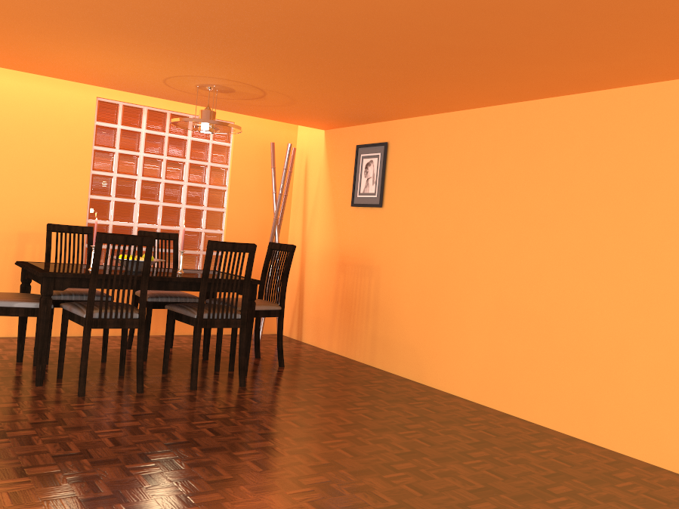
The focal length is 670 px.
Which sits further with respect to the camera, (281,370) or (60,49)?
(281,370)

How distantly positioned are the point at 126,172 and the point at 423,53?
2794mm

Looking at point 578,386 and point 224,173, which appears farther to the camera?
point 224,173

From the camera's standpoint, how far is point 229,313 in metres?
3.71

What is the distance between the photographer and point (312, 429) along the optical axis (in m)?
3.05

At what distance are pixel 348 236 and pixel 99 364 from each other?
1.97 meters

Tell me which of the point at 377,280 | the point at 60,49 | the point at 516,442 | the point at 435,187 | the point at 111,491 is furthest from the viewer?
the point at 377,280

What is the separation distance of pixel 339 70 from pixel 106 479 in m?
2.16

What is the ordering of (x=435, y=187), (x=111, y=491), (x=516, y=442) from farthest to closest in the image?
(x=435, y=187), (x=516, y=442), (x=111, y=491)

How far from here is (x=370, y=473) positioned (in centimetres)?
255

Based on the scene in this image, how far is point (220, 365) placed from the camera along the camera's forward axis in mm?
4232

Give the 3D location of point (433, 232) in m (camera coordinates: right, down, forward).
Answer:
(0.60, -0.14, 4.23)

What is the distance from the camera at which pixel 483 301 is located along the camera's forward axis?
386 centimetres

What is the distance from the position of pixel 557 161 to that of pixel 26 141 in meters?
3.42

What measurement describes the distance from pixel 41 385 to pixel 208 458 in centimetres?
129

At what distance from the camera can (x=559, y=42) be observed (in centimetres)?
261

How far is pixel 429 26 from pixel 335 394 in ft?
6.81

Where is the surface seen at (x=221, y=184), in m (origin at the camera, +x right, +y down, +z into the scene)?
(-0.94, -0.56, 5.36)

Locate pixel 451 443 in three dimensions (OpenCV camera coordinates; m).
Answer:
(0.50, 0.85, 3.03)

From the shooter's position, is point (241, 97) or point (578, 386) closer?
point (578, 386)

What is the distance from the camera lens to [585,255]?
332 centimetres

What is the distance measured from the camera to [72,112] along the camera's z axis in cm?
466

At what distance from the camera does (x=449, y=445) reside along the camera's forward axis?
2989 millimetres
